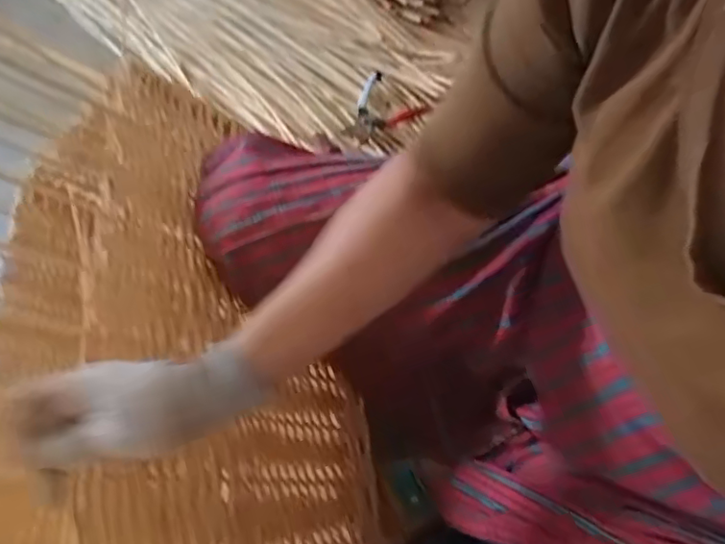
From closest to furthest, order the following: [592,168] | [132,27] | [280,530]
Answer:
[592,168] < [280,530] < [132,27]

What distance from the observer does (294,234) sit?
1.712 ft

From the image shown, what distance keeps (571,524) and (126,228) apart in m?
0.451

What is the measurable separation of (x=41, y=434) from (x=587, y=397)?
0.385m

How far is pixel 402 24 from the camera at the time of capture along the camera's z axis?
1.229m

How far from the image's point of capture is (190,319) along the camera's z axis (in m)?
0.548

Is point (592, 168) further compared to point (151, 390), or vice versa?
point (151, 390)

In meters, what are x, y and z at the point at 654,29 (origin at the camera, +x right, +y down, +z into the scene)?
(0.116, -0.097, 0.230)

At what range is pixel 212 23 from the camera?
1.231 metres

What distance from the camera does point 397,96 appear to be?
1.088 m

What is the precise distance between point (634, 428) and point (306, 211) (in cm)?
31.5

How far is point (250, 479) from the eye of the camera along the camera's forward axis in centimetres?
50.6

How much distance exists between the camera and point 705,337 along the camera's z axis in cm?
25.5

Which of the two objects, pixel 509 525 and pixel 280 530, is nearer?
pixel 509 525

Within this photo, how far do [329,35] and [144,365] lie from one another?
969 mm

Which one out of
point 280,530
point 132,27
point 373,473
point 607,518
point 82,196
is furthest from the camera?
point 132,27

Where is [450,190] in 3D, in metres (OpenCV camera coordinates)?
(0.063, -0.058, 0.408)

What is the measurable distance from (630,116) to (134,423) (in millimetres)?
335

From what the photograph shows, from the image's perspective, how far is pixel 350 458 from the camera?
0.615 meters

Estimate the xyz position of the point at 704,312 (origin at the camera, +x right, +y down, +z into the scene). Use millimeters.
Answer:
(149, 18, 252)

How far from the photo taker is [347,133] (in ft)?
3.359

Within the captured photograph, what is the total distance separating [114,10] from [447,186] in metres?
1.145
